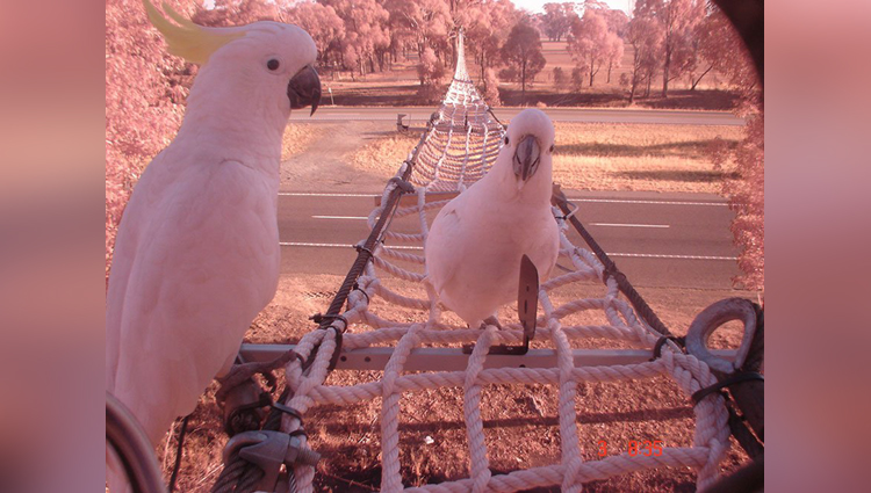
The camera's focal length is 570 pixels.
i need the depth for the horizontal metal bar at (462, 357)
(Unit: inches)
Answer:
Estimated at 26.3 inches.
